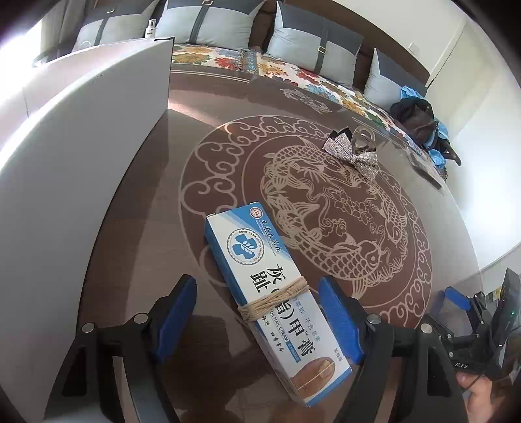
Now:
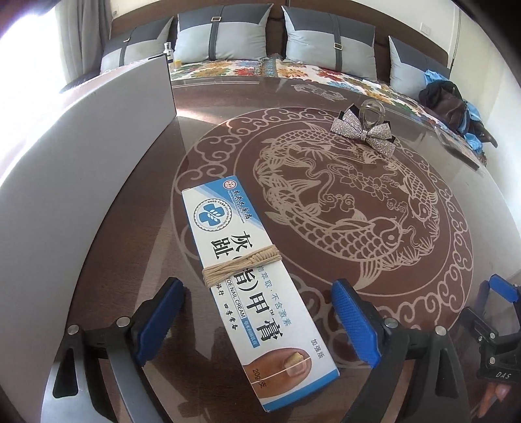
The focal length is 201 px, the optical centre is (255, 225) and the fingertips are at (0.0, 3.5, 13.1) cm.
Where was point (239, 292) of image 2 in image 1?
[281, 321]
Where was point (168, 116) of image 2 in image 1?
[162, 108]
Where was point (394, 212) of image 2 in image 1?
[375, 236]
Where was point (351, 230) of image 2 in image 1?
[345, 253]
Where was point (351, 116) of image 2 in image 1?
[344, 140]
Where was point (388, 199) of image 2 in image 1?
[370, 224]
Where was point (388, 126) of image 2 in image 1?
[376, 154]
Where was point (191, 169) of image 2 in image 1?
[196, 180]
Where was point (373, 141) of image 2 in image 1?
[360, 165]
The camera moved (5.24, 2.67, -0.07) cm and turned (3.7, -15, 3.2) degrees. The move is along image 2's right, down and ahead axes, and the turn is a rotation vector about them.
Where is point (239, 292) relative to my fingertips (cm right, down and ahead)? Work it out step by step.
Match in image 1: (281, 321)
Lens distortion: small
Corrected for the turn = (281, 321) rotated by (-3.7, 15, -3.2) degrees = (346, 342)
Disparity in x = 346 - 239 = 107 px
Pixels from centre = 346 - 255 = 91 px
Depth = (focal length · move right - pixels from centre · move ahead) / disparity = (201 · 5.24 - 91 · (-0.07)) / 107 = (1053.24 - (-6.37)) / 107 = 1059.61 / 107 = 9.9 cm
Right of the camera ≈ -0.8 cm
Down from the camera ≈ 3.5 cm
Offset = (right, down, depth) - fingertips = (-0.8, 3.5, 9.9) - (0.0, 3.5, 13.1) = (-0.8, 0.0, -3.2) cm
Between the fingers? maybe
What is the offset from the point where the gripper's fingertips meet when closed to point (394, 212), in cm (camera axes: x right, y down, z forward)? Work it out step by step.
Match in image 1: (375, 236)
Lens distortion: significant, but it mostly cancels in the depth
Corrected for the turn = (375, 236) rotated by (-3.7, 15, -3.2) degrees = (464, 243)
Disparity in x = 464 - 394 = 70 px
Pixels from centre = 464 - 255 = 209 px
Depth = (focal length · move right - pixels from centre · move ahead) / disparity = (201 · 5.24 - 209 · (-0.07)) / 70 = (1053.24 - (-14.63)) / 70 = 1067.87 / 70 = 15.3 cm
Right of the camera ≈ 13.0 cm
Down from the camera ≈ -1.2 cm
Offset = (right, down, depth) - fingertips = (13.0, -1.2, 15.3) - (0.0, 3.5, 13.1) = (13.0, -4.7, 2.2) cm
Between the fingers? no
